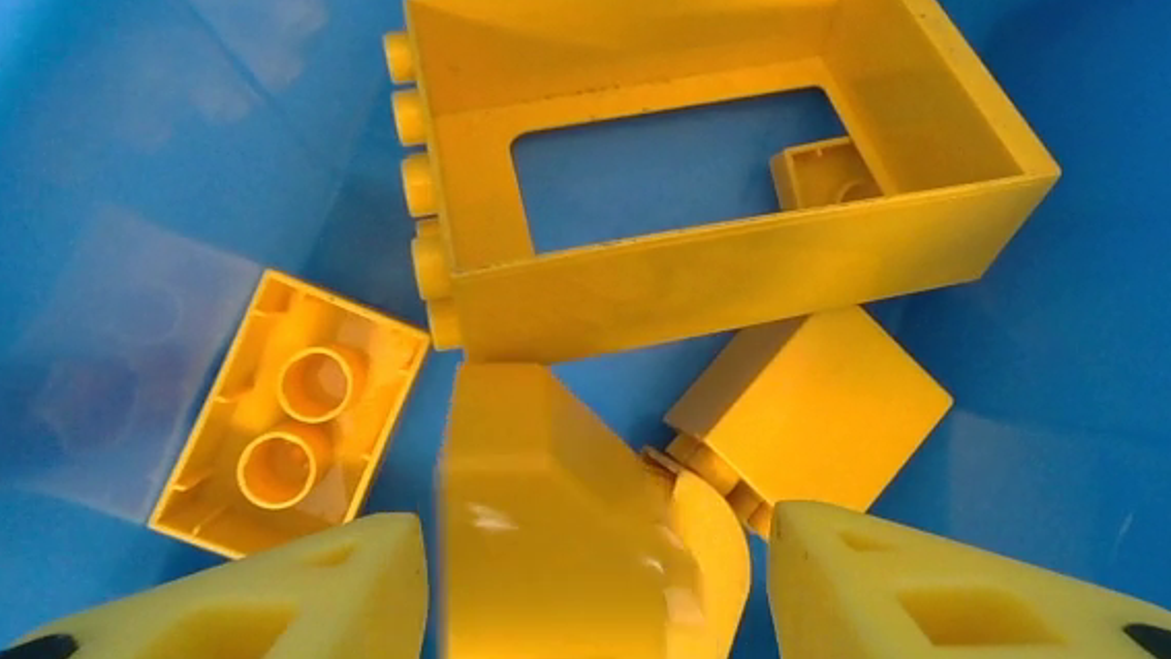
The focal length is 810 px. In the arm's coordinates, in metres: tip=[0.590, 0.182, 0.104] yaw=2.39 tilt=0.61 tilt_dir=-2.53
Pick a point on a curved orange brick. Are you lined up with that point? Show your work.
Curved orange brick: at (564, 558)
Where the gripper would land if lowered straight down: (595, 542)
Error right in the picture ~ -0.004 m
Error up in the picture ~ -0.001 m
Picture right, in the arm's axes = (cos(yaw), sin(yaw)) = (cos(2.39), sin(2.39)) = (-0.731, 0.683)
Picture up, in the arm's axes = (-sin(yaw), cos(yaw)) = (-0.683, -0.731)
Move = error right * picture right + error up * picture up = -0.004 * (-0.731, 0.683) + (-0.001) * (-0.683, -0.731) = (0.004, -0.002) m
Goal = tip + move = (0.590, 0.182) + (0.004, -0.002) = (0.594, 0.180) m
Distance to move = sqrt(0.004**2 + (-0.002)**2) = 0.004 m
Lined up (within 0.02 m)? 0.004 < 0.02, so yes
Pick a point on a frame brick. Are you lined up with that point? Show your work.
Frame brick: at (719, 155)
Where the gripper would land if lowered straight down: (595, 542)
Error right in the picture ~ 0.040 m
Error up in the picture ~ 0.067 m
Picture right, in the arm's axes = (cos(yaw), sin(yaw)) = (cos(2.39), sin(2.39)) = (-0.731, 0.683)
Picture up, in the arm's axes = (-sin(yaw), cos(yaw)) = (-0.683, -0.731)
Move = error right * picture right + error up * picture up = 0.040 * (-0.731, 0.683) + 0.067 * (-0.683, -0.731) = (-0.075, -0.022) m
Goal = tip + move = (0.590, 0.182) + (-0.075, -0.022) = (0.515, 0.160) m
Distance to move = sqrt((-0.075)**2 + (-0.022)**2) = 0.078 m
Lined up (within 0.02 m)? 0.078 >= 0.02, so no
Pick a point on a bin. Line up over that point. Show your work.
Bin: at (110, 52)
Where the gripper would land if lowered straight down: (595, 542)
Error right in the picture ~ -0.048 m
Error up in the picture ~ 0.050 m
Picture right, in the arm's axes = (cos(yaw), sin(yaw)) = (cos(2.39), sin(2.39)) = (-0.731, 0.683)
Picture up, in the arm's axes = (-sin(yaw), cos(yaw)) = (-0.683, -0.731)
Move = error right * picture right + error up * picture up = -0.048 * (-0.731, 0.683) + 0.050 * (-0.683, -0.731) = (0.001, -0.069) m
Goal = tip + move = (0.590, 0.182) + (0.001, -0.069) = (0.591, 0.113) m
Distance to move = sqrt(0.001**2 + (-0.069)**2) = 0.069 m
Lined up already (within 0.02 m)? 0.069 >= 0.02, so no
